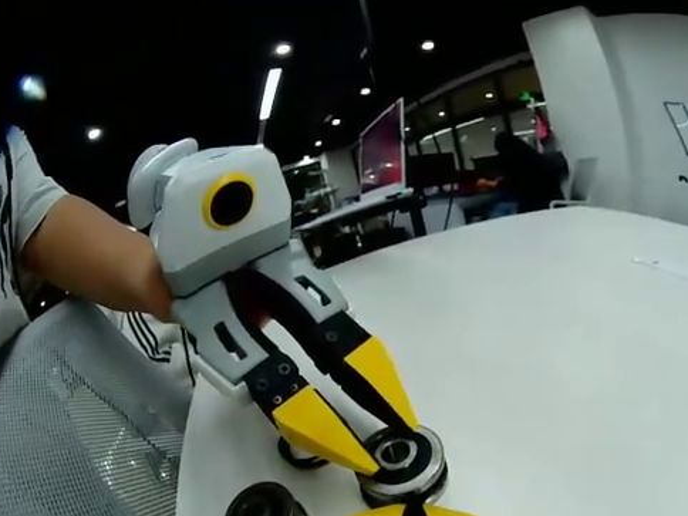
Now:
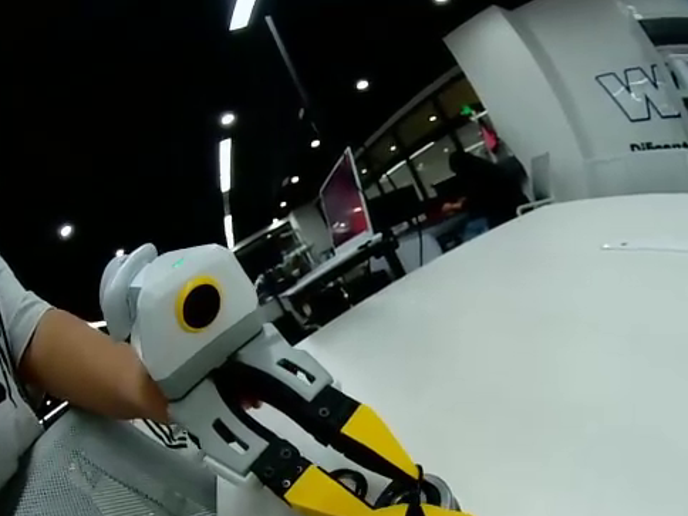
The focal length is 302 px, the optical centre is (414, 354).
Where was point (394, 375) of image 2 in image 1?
[401, 327]
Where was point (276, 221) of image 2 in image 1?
[307, 158]
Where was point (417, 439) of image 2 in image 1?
[415, 395]
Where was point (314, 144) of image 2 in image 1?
[364, 91]
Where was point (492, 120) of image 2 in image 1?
[549, 112]
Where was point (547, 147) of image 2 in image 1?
[597, 153]
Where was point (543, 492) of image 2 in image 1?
[541, 480]
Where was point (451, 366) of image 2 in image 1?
[463, 330]
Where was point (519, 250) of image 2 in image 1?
[549, 240]
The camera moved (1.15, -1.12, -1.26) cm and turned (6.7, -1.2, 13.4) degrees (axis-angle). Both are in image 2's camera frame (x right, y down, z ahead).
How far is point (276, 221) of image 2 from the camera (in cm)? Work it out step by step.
Same point in image 1: (307, 158)
Lens distortion: too large to triangulate
Depth: about 431.1 cm
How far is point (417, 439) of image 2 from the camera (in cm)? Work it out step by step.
Same point in image 1: (415, 395)
Lens distortion: small
Without the rotation = (415, 395) rotated by (-6.7, 1.2, -13.4) degrees = (435, 429)
Disparity in x = 435 - 417 = 18 px
Pixels from centre = 435 - 414 = 21 px
Depth = (focal length * move right - pixels from centre * move ahead) / disparity = (302 * 1.15 - 21 * (-1.26)) / 18 = (347.3 - (-26.46)) / 18 = 373.76 / 18 = 20.8 cm
